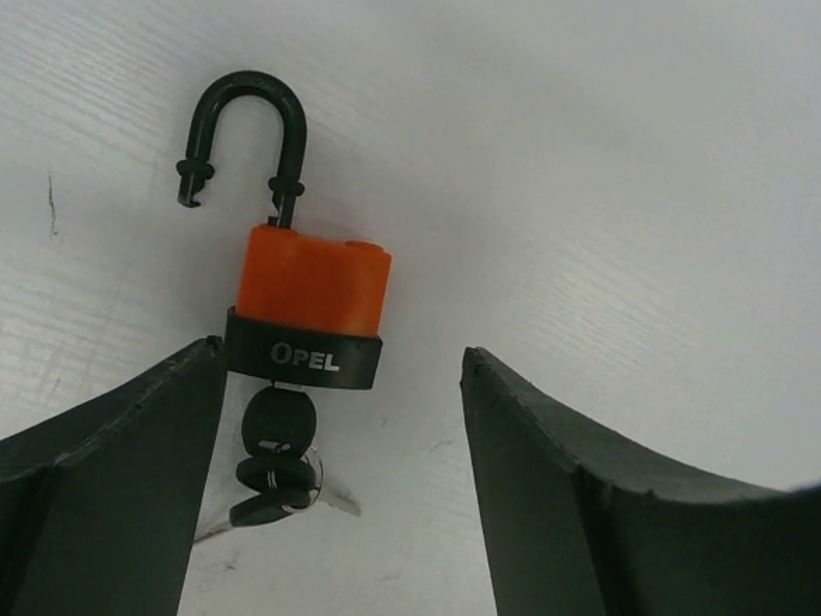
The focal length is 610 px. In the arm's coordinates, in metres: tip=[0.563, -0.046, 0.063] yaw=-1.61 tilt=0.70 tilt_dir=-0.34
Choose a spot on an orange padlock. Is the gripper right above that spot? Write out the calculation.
Orange padlock: pixel (305, 315)
Going straight down, the gripper lands at: (323, 326)
Offset right in the picture ≈ -0.005 m
Offset up in the picture ≈ 0.004 m
Picture right, in the arm's axes = (cos(yaw), sin(yaw)) = (cos(-1.61), sin(-1.61)) = (-0.039, -0.999)
Picture up, in the arm's axes = (-sin(yaw), cos(yaw)) = (0.999, -0.039)
Move = offset right · picture right + offset up · picture up = -0.005 · (-0.039, -0.999) + 0.004 · (0.999, -0.039) = (0.004, 0.005) m
New position = tip + move = (0.563, -0.046) + (0.004, 0.005) = (0.567, -0.041) m
Distance to move = √(0.004² + 0.005²) = 0.006 m
Lined up (within 0.02 m)? 0.006 < 0.02, so yes
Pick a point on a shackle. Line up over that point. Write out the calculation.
Shackle: pixel (247, 83)
Going straight down, the gripper lands at: (323, 326)
Offset right in the picture ≈ -0.019 m
Offset up in the picture ≈ 0.067 m
Picture right, in the arm's axes = (cos(yaw), sin(yaw)) = (cos(-1.61), sin(-1.61)) = (-0.039, -0.999)
Picture up, in the arm's axes = (-sin(yaw), cos(yaw)) = (0.999, -0.039)
Move = offset right · picture right + offset up · picture up = -0.019 · (-0.039, -0.999) + 0.067 · (0.999, -0.039) = (0.068, 0.016) m
New position = tip + move = (0.563, -0.046) + (0.068, 0.016) = (0.631, -0.030) m
Distance to move = √(0.068² + 0.016²) = 0.070 m
Already lined up (within 0.02 m)? 0.070 ≥ 0.02, so no
